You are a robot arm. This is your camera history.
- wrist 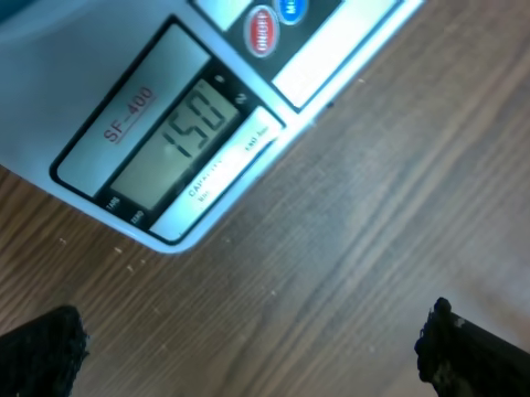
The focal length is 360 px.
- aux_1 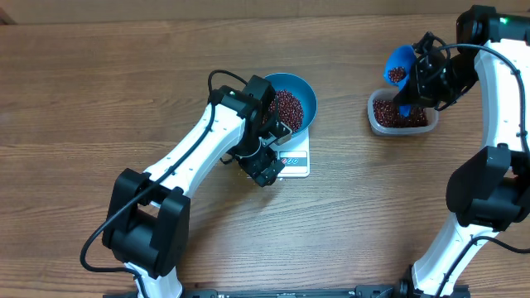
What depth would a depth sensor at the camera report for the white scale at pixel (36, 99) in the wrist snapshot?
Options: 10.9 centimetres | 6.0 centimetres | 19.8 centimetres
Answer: 10.9 centimetres
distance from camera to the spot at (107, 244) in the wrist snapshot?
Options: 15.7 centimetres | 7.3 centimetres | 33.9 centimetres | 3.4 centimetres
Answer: 15.7 centimetres
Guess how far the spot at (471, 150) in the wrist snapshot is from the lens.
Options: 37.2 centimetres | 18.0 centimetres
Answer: 18.0 centimetres
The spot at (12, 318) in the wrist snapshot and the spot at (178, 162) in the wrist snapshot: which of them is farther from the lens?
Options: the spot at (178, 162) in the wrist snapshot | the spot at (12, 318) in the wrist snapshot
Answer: the spot at (12, 318) in the wrist snapshot
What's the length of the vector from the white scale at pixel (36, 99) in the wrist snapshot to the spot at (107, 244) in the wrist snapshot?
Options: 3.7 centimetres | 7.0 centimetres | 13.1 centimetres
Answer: 7.0 centimetres
